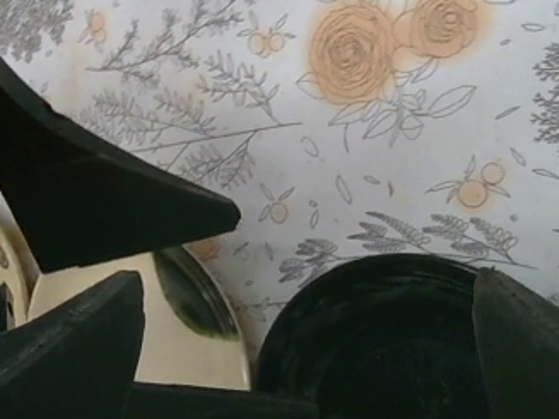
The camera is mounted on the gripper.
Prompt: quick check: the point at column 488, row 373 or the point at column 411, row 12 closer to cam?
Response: the point at column 488, row 373

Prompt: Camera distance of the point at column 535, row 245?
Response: about 24.2 cm

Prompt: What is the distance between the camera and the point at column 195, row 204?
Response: about 25.6 cm

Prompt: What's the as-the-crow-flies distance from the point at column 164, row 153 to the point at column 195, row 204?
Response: about 9.1 cm

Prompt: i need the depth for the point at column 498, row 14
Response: about 24.4 cm

